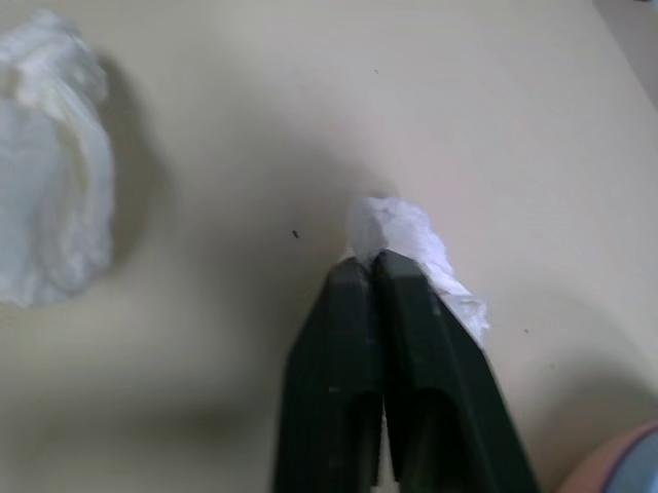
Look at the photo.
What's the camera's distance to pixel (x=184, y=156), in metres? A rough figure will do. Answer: That's 0.11 metres.
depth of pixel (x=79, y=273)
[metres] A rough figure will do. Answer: About 0.07 metres from the camera.
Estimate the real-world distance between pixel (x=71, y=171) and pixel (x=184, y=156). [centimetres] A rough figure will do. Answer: It comes to 4 centimetres.
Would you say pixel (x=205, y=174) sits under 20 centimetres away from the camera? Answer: yes
